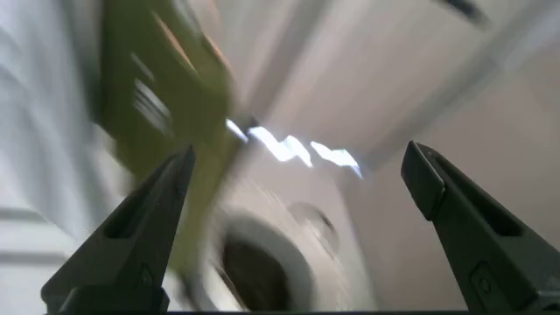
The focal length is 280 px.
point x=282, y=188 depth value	1.533 metres
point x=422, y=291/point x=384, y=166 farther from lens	point x=384, y=166
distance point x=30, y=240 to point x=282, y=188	1.048 metres
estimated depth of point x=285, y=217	0.910 metres
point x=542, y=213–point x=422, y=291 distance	0.538 metres
